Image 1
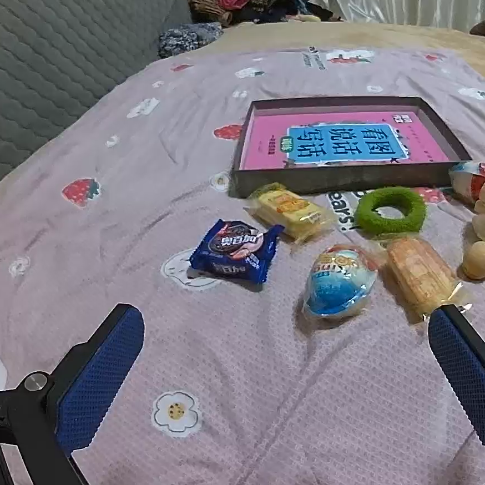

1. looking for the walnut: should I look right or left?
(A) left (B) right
B
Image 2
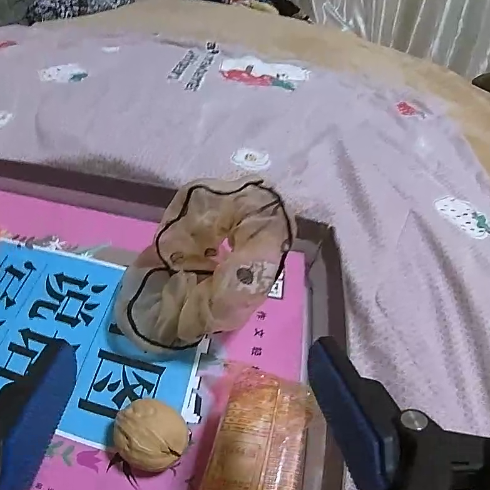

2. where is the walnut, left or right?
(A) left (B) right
A
